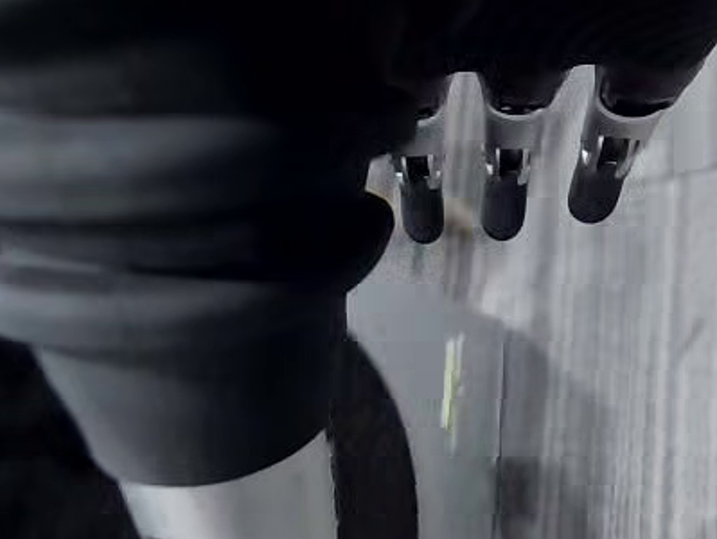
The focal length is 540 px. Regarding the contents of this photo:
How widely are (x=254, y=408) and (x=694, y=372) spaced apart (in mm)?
627

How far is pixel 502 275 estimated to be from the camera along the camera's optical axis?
0.755 meters

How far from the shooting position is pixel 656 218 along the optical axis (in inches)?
24.82

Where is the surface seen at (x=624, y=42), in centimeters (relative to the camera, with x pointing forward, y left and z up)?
(7.7, -3.8, 3.2)

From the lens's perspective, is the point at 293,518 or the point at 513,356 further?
the point at 513,356

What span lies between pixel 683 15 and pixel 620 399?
0.613m

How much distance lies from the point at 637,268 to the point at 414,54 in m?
0.654

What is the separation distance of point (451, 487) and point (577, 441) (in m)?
0.184

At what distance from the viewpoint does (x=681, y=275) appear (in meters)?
0.589

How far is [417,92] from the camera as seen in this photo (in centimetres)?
7.8

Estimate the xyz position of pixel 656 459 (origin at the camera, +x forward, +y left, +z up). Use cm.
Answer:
(54.7, -33.2, -21.0)

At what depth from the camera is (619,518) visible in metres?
0.554

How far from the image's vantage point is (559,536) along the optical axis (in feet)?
1.935

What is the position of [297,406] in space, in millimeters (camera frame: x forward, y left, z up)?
(65, 7, -16)

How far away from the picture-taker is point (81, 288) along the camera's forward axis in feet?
0.180

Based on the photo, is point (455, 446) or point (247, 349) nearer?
point (247, 349)

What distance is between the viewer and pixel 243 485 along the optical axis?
0.209 ft

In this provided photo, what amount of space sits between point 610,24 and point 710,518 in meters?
0.610

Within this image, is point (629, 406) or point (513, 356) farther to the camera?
point (513, 356)

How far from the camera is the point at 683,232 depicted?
60.4 cm

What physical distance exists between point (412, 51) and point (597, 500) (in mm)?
648

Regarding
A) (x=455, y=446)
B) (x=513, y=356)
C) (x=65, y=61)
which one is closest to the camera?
(x=65, y=61)

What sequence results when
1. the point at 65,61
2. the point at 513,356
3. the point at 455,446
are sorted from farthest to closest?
the point at 513,356 → the point at 455,446 → the point at 65,61
